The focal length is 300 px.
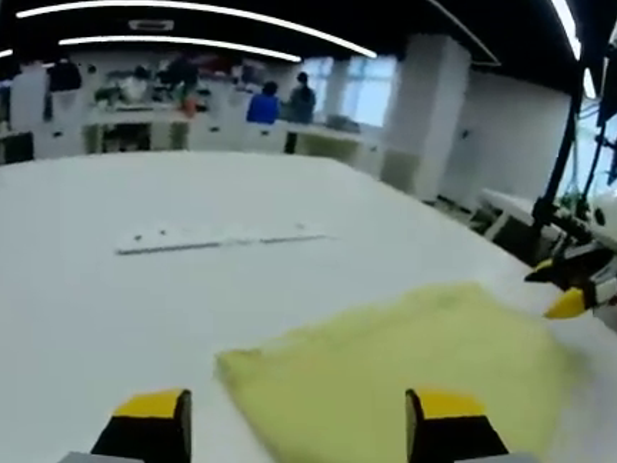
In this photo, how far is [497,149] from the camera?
3903 millimetres

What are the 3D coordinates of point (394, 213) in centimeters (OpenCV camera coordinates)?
(19.1, -4.2, 65.3)

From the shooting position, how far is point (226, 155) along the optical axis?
0.880 metres

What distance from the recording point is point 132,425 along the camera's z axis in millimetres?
68

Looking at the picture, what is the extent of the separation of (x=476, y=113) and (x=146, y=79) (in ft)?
18.883

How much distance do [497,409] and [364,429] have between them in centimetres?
13.1

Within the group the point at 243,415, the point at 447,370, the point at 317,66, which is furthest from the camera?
the point at 317,66

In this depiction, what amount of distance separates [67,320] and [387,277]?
0.352 meters

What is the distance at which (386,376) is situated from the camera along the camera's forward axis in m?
0.209

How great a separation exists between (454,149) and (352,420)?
203.79 inches

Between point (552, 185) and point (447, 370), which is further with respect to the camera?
point (552, 185)

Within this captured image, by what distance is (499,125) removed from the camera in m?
3.845

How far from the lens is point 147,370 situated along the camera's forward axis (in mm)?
170

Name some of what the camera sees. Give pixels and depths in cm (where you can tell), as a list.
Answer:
- yellow-green garment (413, 372): 21.8 cm
- flat white strip (220, 236): 37.6 cm
- white table (13, 286)

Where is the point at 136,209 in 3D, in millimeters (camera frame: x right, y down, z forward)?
(-258, -39, 405)

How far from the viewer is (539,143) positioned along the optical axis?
3.350 m

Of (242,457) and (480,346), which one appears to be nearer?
(242,457)

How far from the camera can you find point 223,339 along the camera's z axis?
21.8cm
